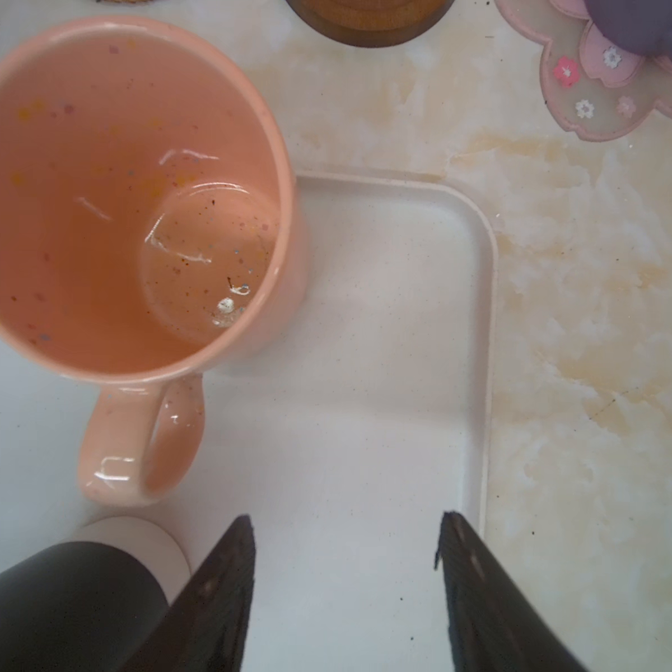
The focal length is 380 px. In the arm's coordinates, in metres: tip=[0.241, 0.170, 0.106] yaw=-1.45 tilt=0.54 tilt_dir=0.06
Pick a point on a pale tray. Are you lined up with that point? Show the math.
Pale tray: pixel (343, 449)
Where the gripper would land: (338, 450)
Gap right in the image ≈ 0.002 m
Gap up in the image ≈ 0.000 m
Image right, in the arm's axes = (cos(yaw), sin(yaw)) = (cos(-1.45), sin(-1.45)) = (0.121, -0.993)
Image up, in the arm's axes = (-sin(yaw), cos(yaw)) = (0.993, 0.121)
Move = gap right × image right + gap up × image up = 0.002 × (0.121, -0.993) + 0.000 × (0.993, 0.121) = (0.000, -0.002) m
Goal = tip + move = (0.241, 0.170) + (0.000, -0.002) = (0.241, 0.168) m
Distance to move = √(0.000² + (-0.002)²) = 0.002 m
Lined up (within 0.02 m)? 0.002 < 0.02, so yes
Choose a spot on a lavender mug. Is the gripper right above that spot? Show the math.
Lavender mug: pixel (649, 26)
Where the gripper would land: (338, 450)
Gap right in the image ≈ 0.151 m
Gap up in the image ≈ 0.195 m
Image right, in the arm's axes = (cos(yaw), sin(yaw)) = (cos(-1.45), sin(-1.45)) = (0.121, -0.993)
Image up, in the arm's axes = (-sin(yaw), cos(yaw)) = (0.993, 0.121)
Move = gap right × image right + gap up × image up = 0.151 × (0.121, -0.993) + 0.195 × (0.993, 0.121) = (0.212, -0.126) m
Goal = tip + move = (0.241, 0.170) + (0.212, -0.126) = (0.453, 0.044) m
Distance to move = √(0.212² + (-0.126)²) = 0.247 m
Lined up (within 0.02 m)? 0.247 ≥ 0.02, so no
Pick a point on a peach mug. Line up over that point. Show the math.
Peach mug: pixel (153, 192)
Where the gripper would land: (338, 450)
Gap right in the image ≈ -0.085 m
Gap up in the image ≈ 0.111 m
Image right, in the arm's axes = (cos(yaw), sin(yaw)) = (cos(-1.45), sin(-1.45)) = (0.121, -0.993)
Image up, in the arm's axes = (-sin(yaw), cos(yaw)) = (0.993, 0.121)
Move = gap right × image right + gap up × image up = -0.085 × (0.121, -0.993) + 0.111 × (0.993, 0.121) = (0.100, 0.098) m
Goal = tip + move = (0.241, 0.170) + (0.100, 0.098) = (0.341, 0.268) m
Distance to move = √(0.100² + 0.098²) = 0.140 m
Lined up to begin with (within 0.02 m)? 0.140 ≥ 0.02, so no
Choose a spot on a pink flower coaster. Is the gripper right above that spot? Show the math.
Pink flower coaster: pixel (605, 87)
Where the gripper would land: (338, 450)
Gap right in the image ≈ 0.144 m
Gap up in the image ≈ 0.181 m
Image right, in the arm's axes = (cos(yaw), sin(yaw)) = (cos(-1.45), sin(-1.45)) = (0.121, -0.993)
Image up, in the arm's axes = (-sin(yaw), cos(yaw)) = (0.993, 0.121)
Move = gap right × image right + gap up × image up = 0.144 × (0.121, -0.993) + 0.181 × (0.993, 0.121) = (0.197, -0.121) m
Goal = tip + move = (0.241, 0.170) + (0.197, -0.121) = (0.438, 0.049) m
Distance to move = √(0.197² + (-0.121)²) = 0.231 m
Lined up (within 0.02 m)? 0.231 ≥ 0.02, so no
